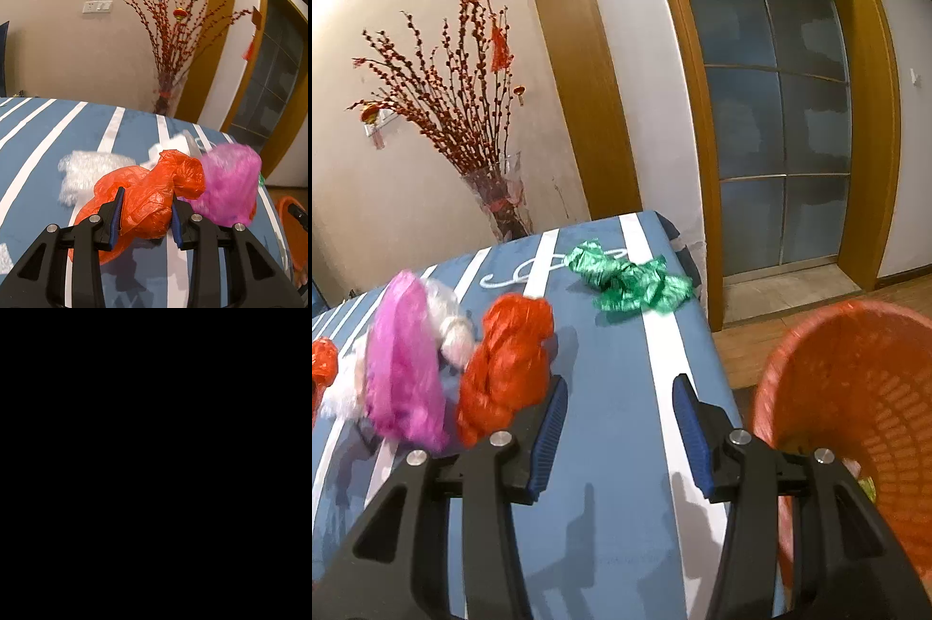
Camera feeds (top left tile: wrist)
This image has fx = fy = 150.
Q1. Estimate, in the real 3D scene, the distance from the tabletop @ 28,166 to point 196,179. (in centimetres)
A1. 26.6cm

Q2. Between point 95,101 and the pink bag @ 230,182, which is nearer the lens?
A2. The pink bag @ 230,182

Q3. Measured from the camera, is the orange plastic bag @ 144,196 farther than the tabletop @ 28,166?
A3. No

Q4. what depth is point 161,94 at
(in centimetres)
A4. 51.9cm

Q5. I'd like to know how much farther point 45,111 is than point 225,160 from where the camera is. (in centimetres)
A5. 15.5cm

Q6. Kindly provide the distance between the orange plastic bag @ 144,196 and the pink bag @ 230,182. (in centimetres)
A6. 12.3cm

